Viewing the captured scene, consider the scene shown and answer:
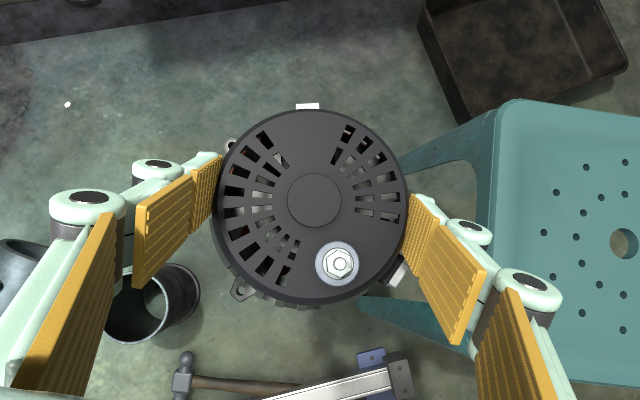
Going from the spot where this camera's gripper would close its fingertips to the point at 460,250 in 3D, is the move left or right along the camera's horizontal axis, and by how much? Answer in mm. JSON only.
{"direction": "right", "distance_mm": 59}

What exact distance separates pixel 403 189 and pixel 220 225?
10.3 cm

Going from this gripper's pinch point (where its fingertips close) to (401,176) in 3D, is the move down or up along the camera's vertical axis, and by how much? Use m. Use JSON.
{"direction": "up", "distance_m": 0.020}

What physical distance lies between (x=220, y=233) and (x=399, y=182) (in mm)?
103

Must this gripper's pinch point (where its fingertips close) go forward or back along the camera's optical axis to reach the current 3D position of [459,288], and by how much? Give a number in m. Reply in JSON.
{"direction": "back", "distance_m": 0.060}

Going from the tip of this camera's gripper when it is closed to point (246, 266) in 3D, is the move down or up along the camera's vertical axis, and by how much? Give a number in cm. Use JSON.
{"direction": "down", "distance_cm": 2.9}

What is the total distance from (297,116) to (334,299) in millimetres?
104

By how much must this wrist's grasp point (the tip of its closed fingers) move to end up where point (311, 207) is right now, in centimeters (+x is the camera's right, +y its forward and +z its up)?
(0.0, 0.0, 0.2)

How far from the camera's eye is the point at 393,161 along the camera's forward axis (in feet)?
0.699

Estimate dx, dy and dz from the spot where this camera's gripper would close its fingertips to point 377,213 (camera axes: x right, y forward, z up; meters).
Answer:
(0.036, 0.007, -0.001)

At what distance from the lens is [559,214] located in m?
0.333

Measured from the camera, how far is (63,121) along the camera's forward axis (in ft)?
2.598

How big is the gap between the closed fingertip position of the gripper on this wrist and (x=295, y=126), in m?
0.050

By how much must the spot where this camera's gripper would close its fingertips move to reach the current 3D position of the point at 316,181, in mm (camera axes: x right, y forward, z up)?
(2, 3, 16)

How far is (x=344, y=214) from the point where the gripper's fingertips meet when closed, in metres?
0.018

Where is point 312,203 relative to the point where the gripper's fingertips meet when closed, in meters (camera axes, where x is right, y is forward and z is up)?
(0.000, 0.001, 0.004)

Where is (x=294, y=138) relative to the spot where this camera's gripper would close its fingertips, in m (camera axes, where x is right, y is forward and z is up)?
(-0.010, 0.009, 0.041)

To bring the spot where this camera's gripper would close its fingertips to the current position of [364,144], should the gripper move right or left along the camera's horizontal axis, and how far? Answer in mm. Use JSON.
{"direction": "right", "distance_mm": 34}

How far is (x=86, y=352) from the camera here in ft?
0.282

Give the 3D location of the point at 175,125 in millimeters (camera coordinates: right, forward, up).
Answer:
(-313, 808, 161)
